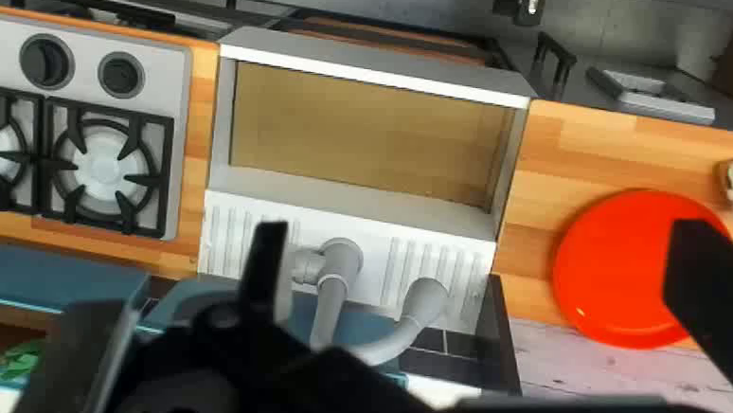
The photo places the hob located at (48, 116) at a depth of 75.7cm.
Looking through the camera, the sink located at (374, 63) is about 79.5cm away.
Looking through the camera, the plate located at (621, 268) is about 75.2cm away.
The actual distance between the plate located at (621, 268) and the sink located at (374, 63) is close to 35.4cm.
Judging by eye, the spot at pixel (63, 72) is 73.8cm from the camera.
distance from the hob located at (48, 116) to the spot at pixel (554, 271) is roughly 57.7cm
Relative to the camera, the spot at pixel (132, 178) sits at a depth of 76.5cm.
